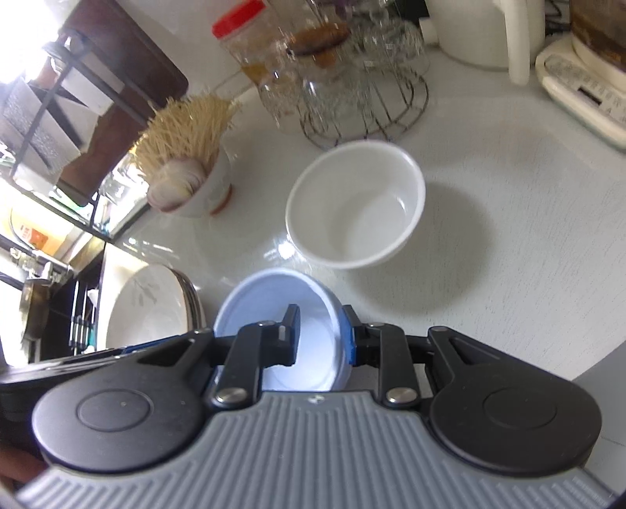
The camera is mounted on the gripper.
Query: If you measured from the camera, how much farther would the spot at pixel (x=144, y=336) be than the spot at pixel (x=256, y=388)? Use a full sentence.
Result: How much farther the spot at pixel (x=144, y=336) is than the spot at pixel (x=256, y=388) from the camera: 0.269 m.
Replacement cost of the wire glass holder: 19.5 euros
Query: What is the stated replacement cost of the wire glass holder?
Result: The stated replacement cost is 19.5 euros.
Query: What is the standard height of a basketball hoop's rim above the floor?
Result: The rim of a standard basketball hoop is 10 feet, or about 3.05 metres, above the floor.
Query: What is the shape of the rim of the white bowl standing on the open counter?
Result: Round
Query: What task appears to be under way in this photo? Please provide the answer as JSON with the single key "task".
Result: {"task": "handling bowls on a kitchen counter with a gripper"}
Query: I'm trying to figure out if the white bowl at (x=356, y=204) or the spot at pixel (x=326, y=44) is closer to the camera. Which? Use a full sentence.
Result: For the white bowl at (x=356, y=204) versus the spot at pixel (x=326, y=44), closer to the camera is the spot at pixel (x=326, y=44).
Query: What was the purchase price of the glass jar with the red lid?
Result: The photo cannot tell.
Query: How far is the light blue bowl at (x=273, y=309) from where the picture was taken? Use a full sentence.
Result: The light blue bowl at (x=273, y=309) sits 0.238 m from the camera.
